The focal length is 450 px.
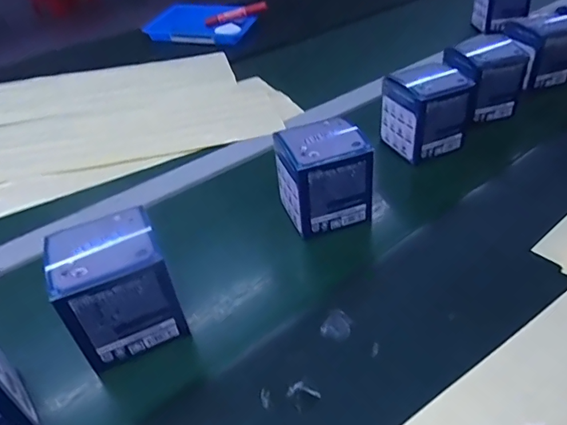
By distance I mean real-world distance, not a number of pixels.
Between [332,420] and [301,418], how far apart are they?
23 mm

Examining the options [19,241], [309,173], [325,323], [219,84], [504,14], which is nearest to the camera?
[325,323]

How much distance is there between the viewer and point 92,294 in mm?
338

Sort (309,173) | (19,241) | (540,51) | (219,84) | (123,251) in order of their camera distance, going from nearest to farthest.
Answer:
(123,251)
(309,173)
(19,241)
(540,51)
(219,84)

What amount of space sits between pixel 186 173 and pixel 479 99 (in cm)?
40.7

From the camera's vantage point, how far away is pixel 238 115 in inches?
28.17

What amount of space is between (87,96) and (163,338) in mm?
507

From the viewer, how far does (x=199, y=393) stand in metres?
0.363

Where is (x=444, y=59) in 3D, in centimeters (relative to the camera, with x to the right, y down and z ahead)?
(23.1, -21.9, 64.2)

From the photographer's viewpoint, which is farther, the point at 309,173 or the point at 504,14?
the point at 504,14

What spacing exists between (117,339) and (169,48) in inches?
29.91

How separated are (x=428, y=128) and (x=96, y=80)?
0.549 m

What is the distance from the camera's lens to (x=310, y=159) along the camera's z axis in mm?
440

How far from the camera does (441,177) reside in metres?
0.594

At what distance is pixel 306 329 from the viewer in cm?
39.3

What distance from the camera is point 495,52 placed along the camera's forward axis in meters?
0.595

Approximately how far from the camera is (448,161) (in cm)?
59.3

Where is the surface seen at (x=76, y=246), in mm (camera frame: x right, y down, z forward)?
(-160, 27, 360)

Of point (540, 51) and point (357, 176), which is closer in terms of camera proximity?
point (357, 176)

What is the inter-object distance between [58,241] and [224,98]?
445 mm

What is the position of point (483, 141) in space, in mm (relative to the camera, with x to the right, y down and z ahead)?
(271, -96, 603)

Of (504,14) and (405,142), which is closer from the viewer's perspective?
(405,142)

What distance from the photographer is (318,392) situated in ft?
1.134
